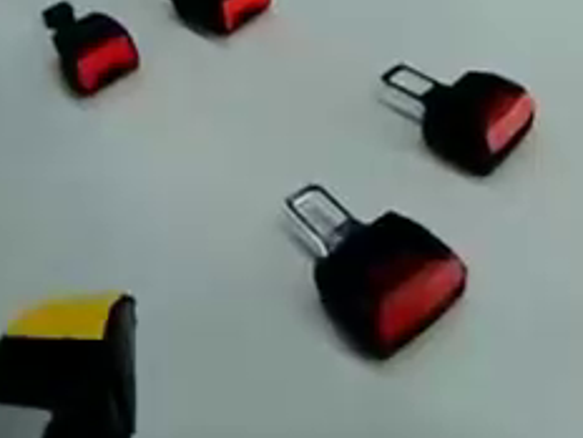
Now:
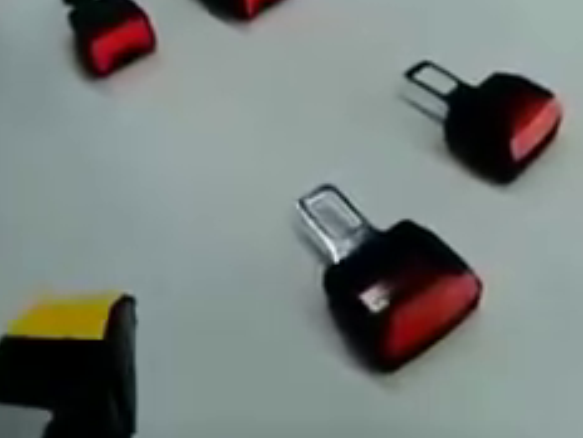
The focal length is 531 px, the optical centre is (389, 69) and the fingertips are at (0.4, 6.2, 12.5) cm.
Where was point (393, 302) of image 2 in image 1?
[381, 290]
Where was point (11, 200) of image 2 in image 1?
[3, 215]
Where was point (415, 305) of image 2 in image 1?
[403, 292]
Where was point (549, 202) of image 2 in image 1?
[527, 194]
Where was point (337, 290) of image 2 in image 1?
[327, 283]
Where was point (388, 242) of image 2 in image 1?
[373, 234]
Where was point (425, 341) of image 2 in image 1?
[415, 327]
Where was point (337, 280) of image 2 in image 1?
[327, 273]
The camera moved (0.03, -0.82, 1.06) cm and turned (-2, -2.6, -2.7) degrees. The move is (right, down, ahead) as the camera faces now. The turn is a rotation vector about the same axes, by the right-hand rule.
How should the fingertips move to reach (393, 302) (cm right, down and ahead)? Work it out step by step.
In image 1: (381, 290)
Lens distortion: significant, but it mostly cancels in the depth
Without the rotation = (381, 290) rotated by (2, 2.6, 2.7) degrees = (395, 268)
Disparity in y = 268 − 302 = -34 px
Pixels from centre = 268 − 69 = 199 px
Depth = (focal length × move down − pixels from centre × move ahead) ÷ disparity = (531 × (-0.82) − 199 × 1.06) ÷ (-34) = (-435.42 − 210.94) ÷ (-34) = -646.36 ÷ (-34) = 19.0 cm
Right of the camera ≈ 0.1 cm
Down from the camera ≈ 8.9 cm
Offset = (right, down, depth) − fingertips = (0.1, 8.9, 19.0) − (0.4, 6.2, 12.5) = (-0.3, 2.7, 6.5) cm
Between the fingers? no
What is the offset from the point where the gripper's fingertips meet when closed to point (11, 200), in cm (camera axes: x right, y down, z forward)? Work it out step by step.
In image 1: (3, 215)
Lens distortion: too large to triangulate
Depth ≈ 23.6 cm
Right of the camera ≈ -21.3 cm
Down from the camera ≈ 7.3 cm
Offset = (right, down, depth) − fingertips = (-21.3, 7.3, 23.6) − (0.4, 6.2, 12.5) = (-21.7, 1.1, 11.1) cm
Between the fingers? no
